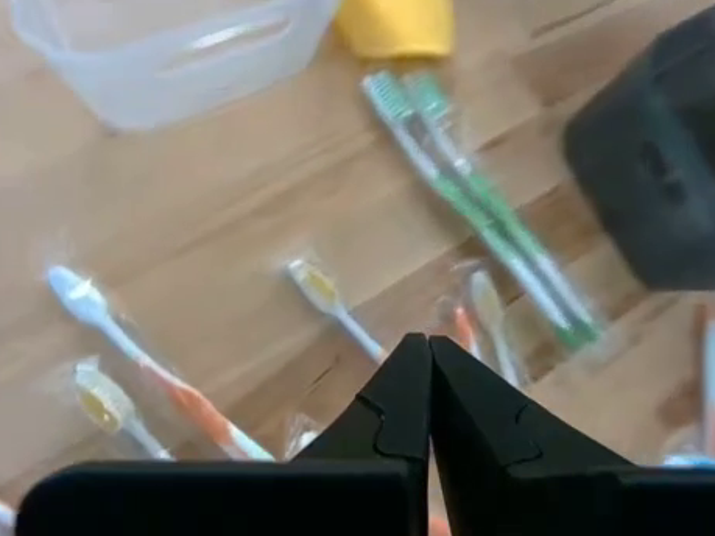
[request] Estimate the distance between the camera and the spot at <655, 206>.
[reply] 275 mm
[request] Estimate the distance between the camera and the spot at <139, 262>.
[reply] 245 mm
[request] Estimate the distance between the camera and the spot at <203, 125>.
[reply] 262 mm
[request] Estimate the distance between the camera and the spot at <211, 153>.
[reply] 261 mm
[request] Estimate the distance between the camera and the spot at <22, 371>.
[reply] 228 mm
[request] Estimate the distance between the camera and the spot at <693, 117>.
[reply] 332 mm
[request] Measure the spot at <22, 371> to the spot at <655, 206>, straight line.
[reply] 329 mm
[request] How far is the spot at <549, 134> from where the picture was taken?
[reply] 306 mm
